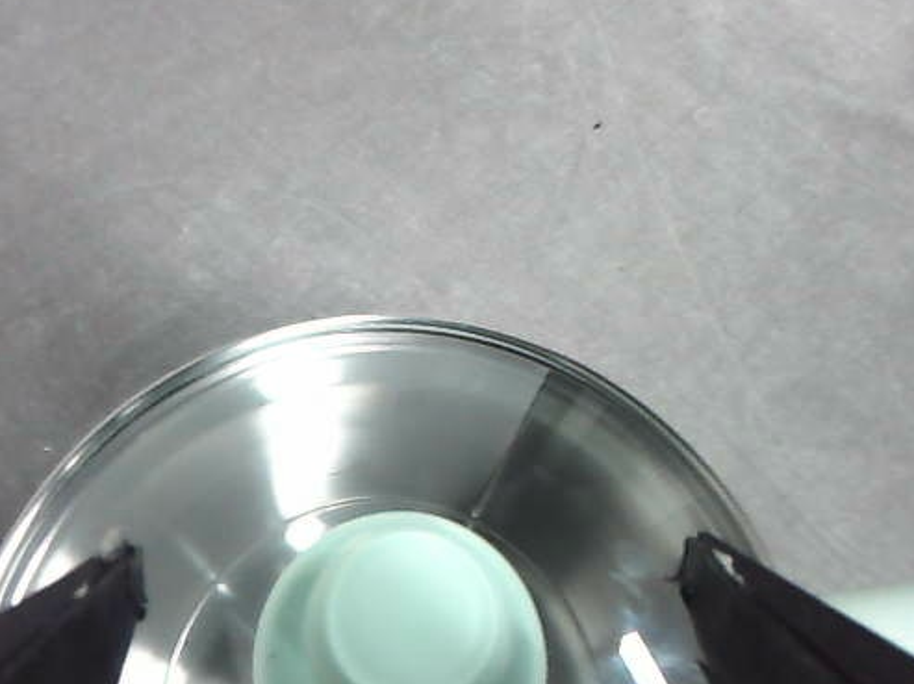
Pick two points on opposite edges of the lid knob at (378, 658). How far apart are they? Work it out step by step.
Real size: about 4.9 cm
Opposite edges: (253, 658), (547, 658)
Size in the image = 547 - 253 = 294 px
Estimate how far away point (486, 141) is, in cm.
42.1
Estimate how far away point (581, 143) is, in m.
0.42
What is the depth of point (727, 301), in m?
0.38
